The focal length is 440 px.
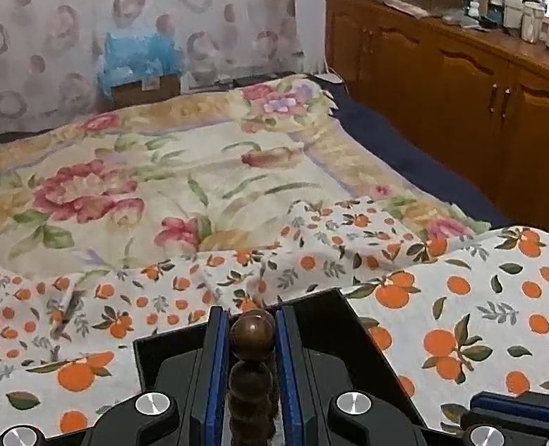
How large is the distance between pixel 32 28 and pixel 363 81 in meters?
1.56

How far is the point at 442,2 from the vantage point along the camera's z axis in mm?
1481

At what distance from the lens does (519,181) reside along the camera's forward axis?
132.5 centimetres

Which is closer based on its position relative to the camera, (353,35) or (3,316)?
(3,316)

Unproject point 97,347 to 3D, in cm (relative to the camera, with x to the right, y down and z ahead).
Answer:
(-26.0, 18.6, 58.7)

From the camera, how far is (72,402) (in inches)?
9.81

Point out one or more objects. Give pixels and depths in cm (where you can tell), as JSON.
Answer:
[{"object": "floral bed", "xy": [127, 184], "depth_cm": 98.0}, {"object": "brown wooden bead bracelet", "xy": [252, 396]}]

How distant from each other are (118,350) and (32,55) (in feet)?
5.92

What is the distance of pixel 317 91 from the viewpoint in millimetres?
1370

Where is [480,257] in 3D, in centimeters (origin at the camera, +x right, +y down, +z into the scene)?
(18.9, 3.3, 36.7)

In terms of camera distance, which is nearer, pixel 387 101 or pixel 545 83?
pixel 545 83

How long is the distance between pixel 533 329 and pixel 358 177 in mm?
732

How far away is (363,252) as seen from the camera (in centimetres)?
60.6

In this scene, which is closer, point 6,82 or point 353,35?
point 6,82

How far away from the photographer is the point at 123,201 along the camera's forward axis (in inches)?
36.20

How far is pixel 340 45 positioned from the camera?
2.09 metres

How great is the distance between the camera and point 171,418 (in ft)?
0.25

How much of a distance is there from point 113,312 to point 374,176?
0.66m
